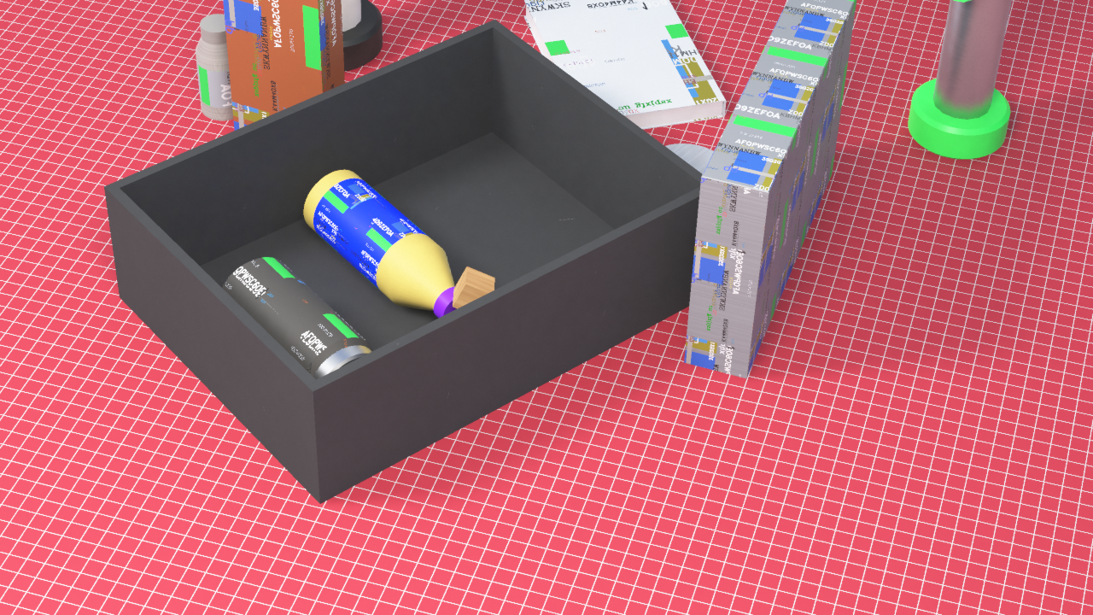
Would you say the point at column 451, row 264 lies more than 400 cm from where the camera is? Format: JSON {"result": false}
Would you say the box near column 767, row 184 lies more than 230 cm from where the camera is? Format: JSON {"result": false}
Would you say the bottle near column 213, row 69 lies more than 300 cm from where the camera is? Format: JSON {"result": false}
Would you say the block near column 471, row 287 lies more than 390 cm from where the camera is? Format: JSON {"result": false}
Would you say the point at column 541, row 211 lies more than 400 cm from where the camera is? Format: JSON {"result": false}
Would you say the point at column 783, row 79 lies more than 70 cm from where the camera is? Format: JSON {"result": true}
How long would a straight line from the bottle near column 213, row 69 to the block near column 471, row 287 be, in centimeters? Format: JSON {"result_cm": 40}
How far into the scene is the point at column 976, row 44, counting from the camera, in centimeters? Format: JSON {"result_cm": 195}
